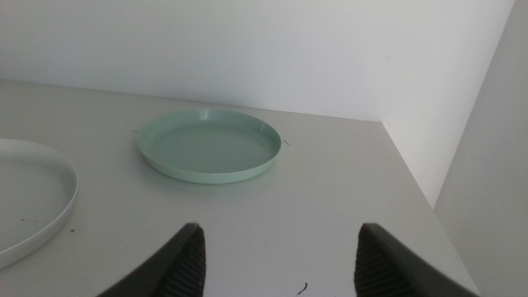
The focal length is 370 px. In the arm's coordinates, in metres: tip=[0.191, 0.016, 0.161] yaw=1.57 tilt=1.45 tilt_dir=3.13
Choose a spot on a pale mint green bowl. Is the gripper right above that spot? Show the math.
Pale mint green bowl: at (206, 145)
Where the gripper would land: below the picture
Error right in the picture ~ -0.071 m
Error up in the picture ~ 0.354 m
Picture right, in the arm's axes = (cos(yaw), sin(yaw)) = (cos(1.57), sin(1.57)) = (0.001, 1.000)
Picture up, in the arm's axes = (-sin(yaw), cos(yaw)) = (-1.000, 0.001)
Move = error right * picture right + error up * picture up = -0.071 * (0.001, 1.000) + 0.354 * (-1.000, 0.001) = (-0.354, -0.071) m
New position = tip + move = (0.191, 0.016) + (-0.354, -0.071) = (-0.163, -0.055) m
Distance to move = sqrt((-0.354)**2 + (-0.071)**2) = 0.361 m
Lined up (within 0.02 m)? 0.361 >= 0.02, so no
